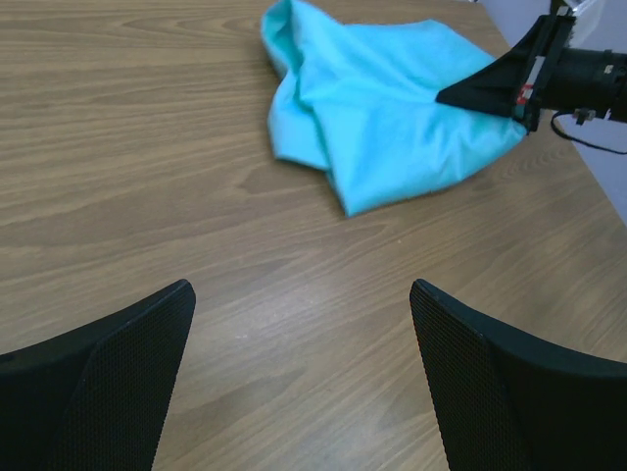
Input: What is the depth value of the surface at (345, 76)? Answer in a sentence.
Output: From where the picture was taken, the surface at (345, 76) is about 38.2cm away.
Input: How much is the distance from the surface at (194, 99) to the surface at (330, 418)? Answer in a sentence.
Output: The surface at (330, 418) lies at a distance from the surface at (194, 99) of about 27.8cm.
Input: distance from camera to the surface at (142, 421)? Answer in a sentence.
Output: The distance from the camera to the surface at (142, 421) is 10.6cm.
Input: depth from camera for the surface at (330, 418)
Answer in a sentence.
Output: The surface at (330, 418) appears at a camera distance of 27.3cm.
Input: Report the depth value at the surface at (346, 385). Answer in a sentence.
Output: In this image, the depth of the surface at (346, 385) is roughly 28.8cm.
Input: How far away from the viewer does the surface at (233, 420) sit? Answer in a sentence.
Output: The surface at (233, 420) is at a depth of 24.7cm.
